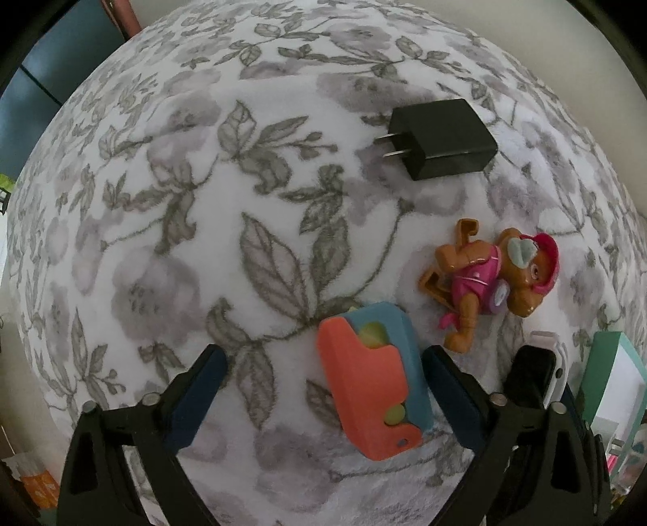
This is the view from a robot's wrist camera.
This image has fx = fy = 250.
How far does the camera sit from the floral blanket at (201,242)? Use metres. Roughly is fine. about 0.12 meters
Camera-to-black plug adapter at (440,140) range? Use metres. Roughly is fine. about 0.10 meters
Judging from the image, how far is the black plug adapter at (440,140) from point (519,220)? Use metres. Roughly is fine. about 0.08 meters
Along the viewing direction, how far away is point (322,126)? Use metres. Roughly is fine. about 0.13 meters
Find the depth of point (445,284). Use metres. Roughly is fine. about 0.11 meters
